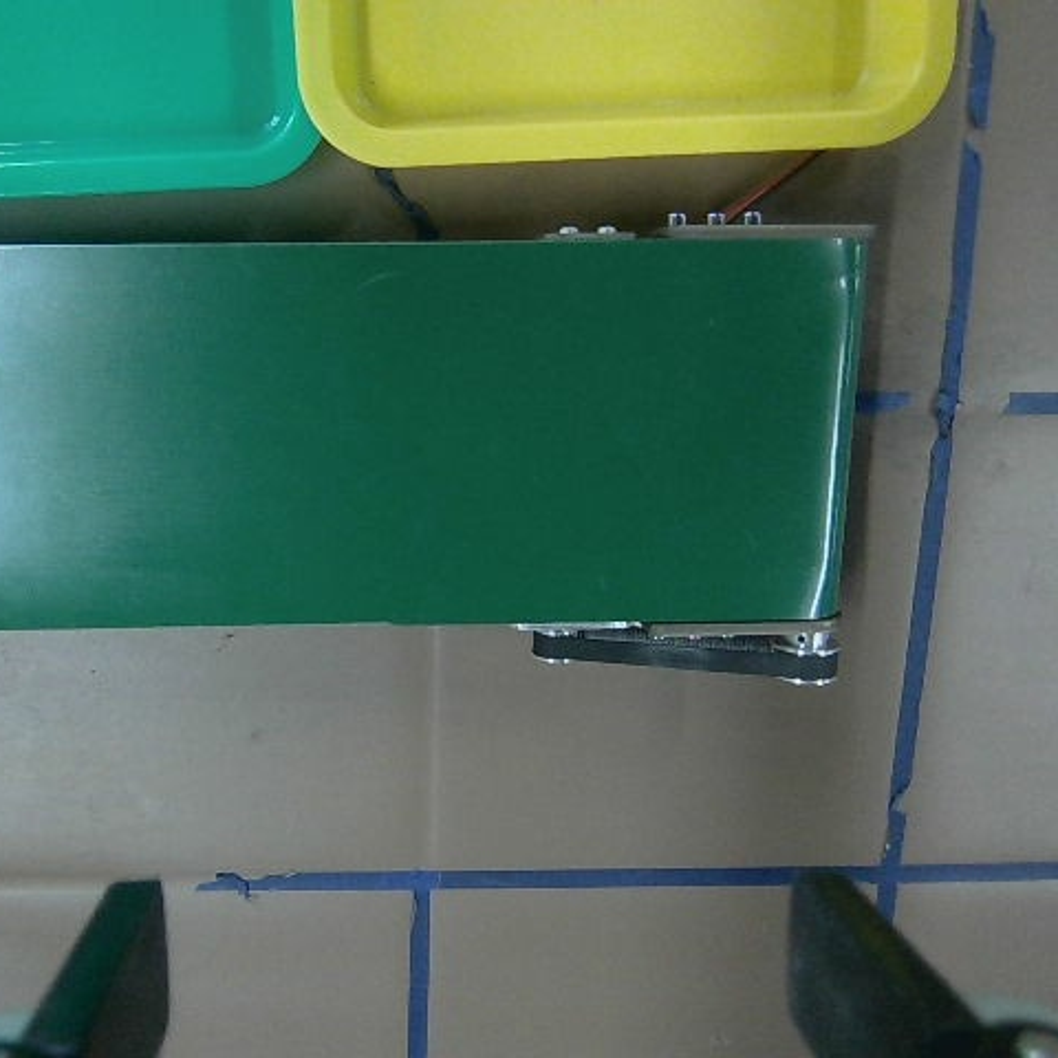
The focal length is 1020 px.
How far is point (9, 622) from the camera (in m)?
0.403
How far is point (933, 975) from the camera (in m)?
0.116
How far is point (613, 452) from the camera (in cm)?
39.4
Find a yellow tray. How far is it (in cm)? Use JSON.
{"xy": [415, 82], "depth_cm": 42.7}
